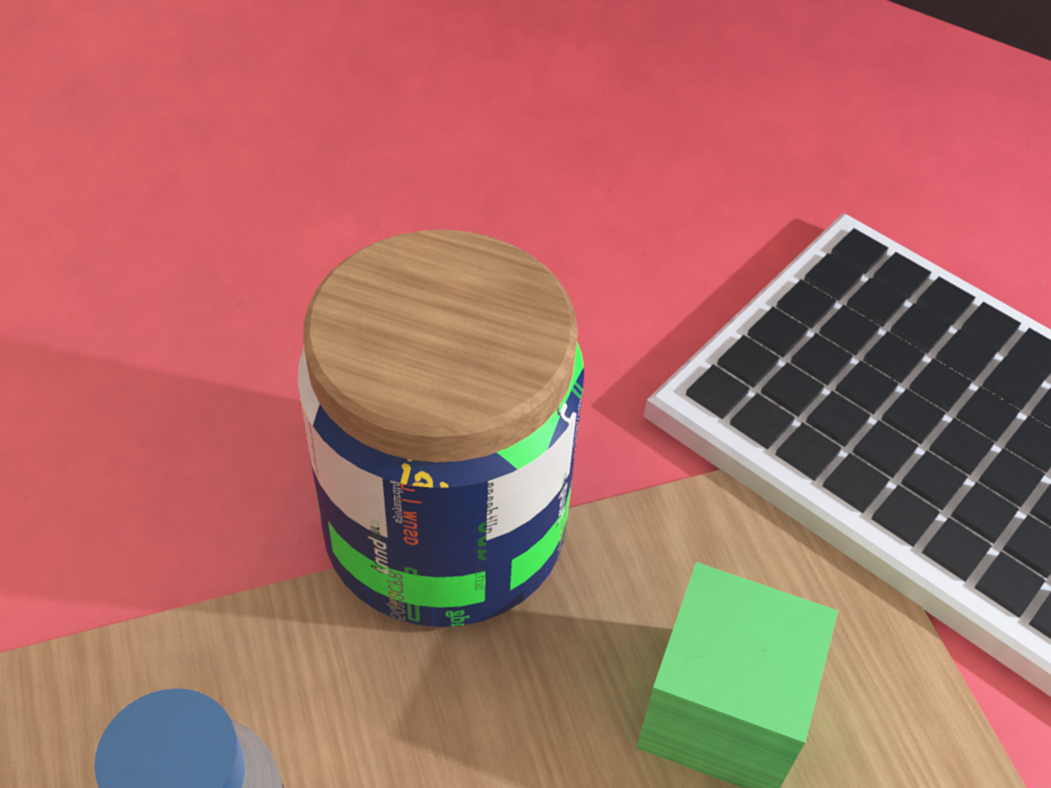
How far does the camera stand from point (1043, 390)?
17.51 inches

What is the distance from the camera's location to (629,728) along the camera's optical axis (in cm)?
37.2

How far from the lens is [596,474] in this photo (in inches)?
16.97

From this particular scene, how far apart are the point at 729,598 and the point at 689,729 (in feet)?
0.125

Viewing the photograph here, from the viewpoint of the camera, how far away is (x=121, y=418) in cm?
43.8

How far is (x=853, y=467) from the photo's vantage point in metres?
0.416

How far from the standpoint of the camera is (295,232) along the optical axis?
19.59 inches

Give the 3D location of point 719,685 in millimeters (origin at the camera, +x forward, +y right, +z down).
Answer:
(336, 53, 79)

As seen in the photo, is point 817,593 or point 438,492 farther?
point 817,593

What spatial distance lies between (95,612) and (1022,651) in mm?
289

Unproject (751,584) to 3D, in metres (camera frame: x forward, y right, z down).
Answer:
(0.356, 0.065, 0.055)

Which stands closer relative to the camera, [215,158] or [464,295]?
[464,295]

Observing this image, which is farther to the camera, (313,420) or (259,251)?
(259,251)

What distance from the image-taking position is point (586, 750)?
367mm

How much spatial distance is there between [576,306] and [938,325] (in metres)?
0.135

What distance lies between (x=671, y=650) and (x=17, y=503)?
22.5 centimetres

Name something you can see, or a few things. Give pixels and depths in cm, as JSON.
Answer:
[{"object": "jar", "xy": [441, 423], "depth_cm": 31.0}]

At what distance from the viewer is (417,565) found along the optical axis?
1.163 ft
